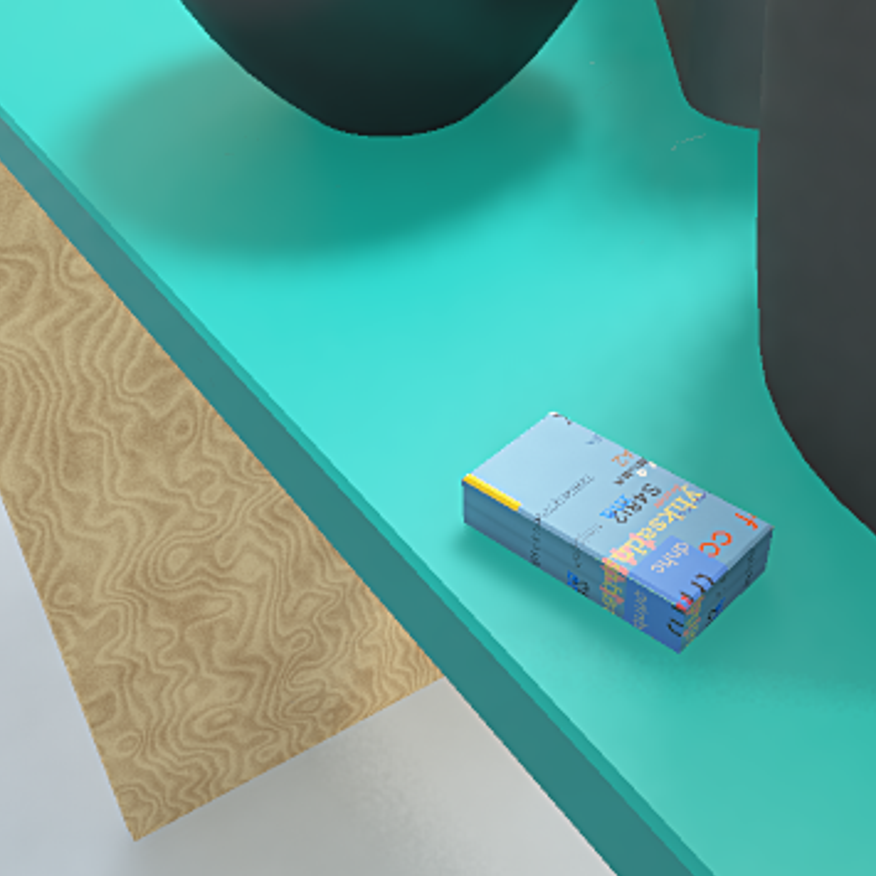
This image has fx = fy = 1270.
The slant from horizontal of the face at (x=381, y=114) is 47°.
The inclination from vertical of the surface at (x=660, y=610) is 1°.
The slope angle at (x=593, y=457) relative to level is 0°.
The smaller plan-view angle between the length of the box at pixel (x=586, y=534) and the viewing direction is 45°.
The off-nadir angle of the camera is 50°.
